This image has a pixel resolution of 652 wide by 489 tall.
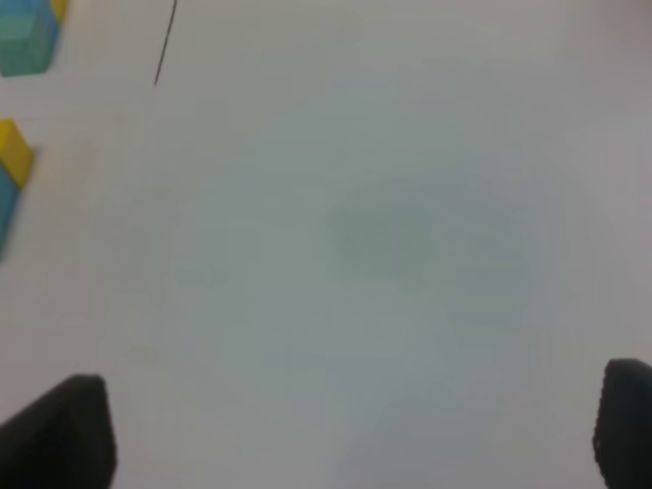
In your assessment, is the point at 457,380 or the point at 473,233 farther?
the point at 473,233

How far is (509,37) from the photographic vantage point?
0.613 metres

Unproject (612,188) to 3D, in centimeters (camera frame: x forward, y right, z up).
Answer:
(48.3, 21.9, 4.3)

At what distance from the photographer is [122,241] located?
0.455m

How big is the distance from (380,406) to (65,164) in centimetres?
32.2

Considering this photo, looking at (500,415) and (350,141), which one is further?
(350,141)

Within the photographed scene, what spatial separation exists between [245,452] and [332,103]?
0.318 meters

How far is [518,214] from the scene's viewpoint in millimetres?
468

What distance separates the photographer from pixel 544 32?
2.025 ft

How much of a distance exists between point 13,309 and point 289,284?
18.5 centimetres

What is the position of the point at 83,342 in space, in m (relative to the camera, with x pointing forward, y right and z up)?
(0.403, -0.158, -0.063)

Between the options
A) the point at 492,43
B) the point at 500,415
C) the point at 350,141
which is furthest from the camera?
the point at 492,43

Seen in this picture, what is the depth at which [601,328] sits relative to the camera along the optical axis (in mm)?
405

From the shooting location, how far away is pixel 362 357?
394 mm

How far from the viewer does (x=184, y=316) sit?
415 mm

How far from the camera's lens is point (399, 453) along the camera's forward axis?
1.166 ft

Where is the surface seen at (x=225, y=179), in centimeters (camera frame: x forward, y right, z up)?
(49.5, -8.2, 5.2)

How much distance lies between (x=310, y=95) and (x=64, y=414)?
48.8 cm

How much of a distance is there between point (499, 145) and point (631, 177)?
0.337 ft

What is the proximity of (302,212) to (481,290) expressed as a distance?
0.474 feet

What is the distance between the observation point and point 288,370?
0.389m

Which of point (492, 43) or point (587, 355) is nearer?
point (587, 355)

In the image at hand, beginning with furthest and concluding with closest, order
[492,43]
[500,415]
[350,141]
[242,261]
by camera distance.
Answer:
[492,43] > [350,141] > [242,261] > [500,415]
